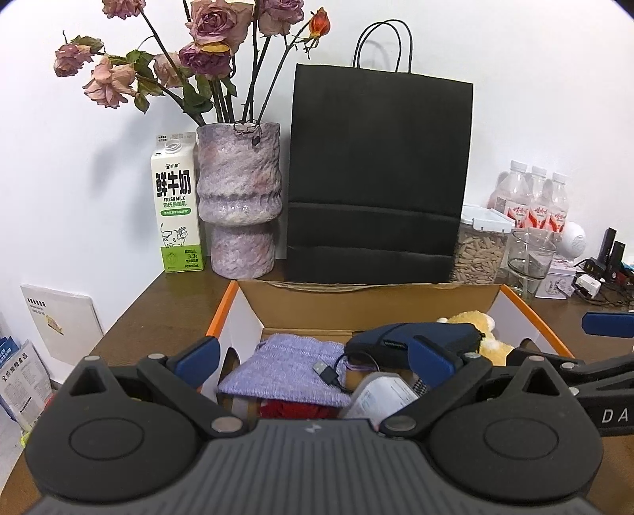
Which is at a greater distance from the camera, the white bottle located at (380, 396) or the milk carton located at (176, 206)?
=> milk carton
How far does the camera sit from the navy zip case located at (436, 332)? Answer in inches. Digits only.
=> 8.4
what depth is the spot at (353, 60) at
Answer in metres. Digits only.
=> 0.395
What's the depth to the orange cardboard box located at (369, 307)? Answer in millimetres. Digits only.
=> 334
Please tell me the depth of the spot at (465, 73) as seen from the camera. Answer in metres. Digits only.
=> 0.403
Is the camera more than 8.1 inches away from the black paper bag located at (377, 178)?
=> yes
